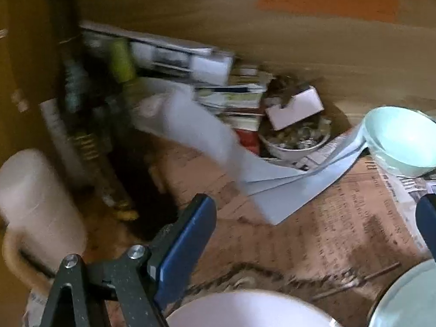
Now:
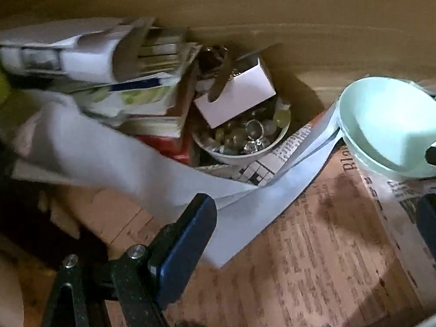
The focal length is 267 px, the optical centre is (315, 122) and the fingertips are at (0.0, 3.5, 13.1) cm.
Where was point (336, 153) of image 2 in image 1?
[361, 158]
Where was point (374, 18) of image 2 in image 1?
[391, 62]
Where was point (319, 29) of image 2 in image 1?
[351, 69]
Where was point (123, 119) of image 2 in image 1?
[222, 110]
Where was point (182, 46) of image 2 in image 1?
[258, 72]
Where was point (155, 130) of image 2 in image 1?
[239, 124]
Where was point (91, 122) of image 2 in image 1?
[199, 107]
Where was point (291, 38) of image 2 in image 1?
[331, 75]
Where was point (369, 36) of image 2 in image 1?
[387, 75]
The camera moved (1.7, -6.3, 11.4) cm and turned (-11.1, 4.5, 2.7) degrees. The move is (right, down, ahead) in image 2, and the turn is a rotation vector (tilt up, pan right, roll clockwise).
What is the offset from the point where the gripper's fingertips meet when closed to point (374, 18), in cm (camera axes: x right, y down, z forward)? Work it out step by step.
In image 1: (391, 62)
Lens distortion: too large to triangulate
Depth ≈ 30.6 cm
Right of the camera ≈ 7.2 cm
Down from the camera ≈ -12.8 cm
From the fingertips = (right, down, depth) - fingertips = (7.2, -12.8, 30.6) - (0.0, 3.5, 13.1) = (7.2, -16.3, 17.5) cm
Would the fingertips close on that exact spot? no
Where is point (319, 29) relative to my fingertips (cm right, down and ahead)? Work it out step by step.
In image 1: (351, 69)
Lens distortion: too large to triangulate
Depth ≈ 30.3 cm
Right of the camera ≈ 0.4 cm
Down from the camera ≈ -11.1 cm
From the fingertips = (right, down, depth) - fingertips = (0.4, -11.1, 30.3) - (0.0, 3.5, 13.1) = (0.4, -14.6, 17.2) cm
Would the fingertips close on that exact spot? no
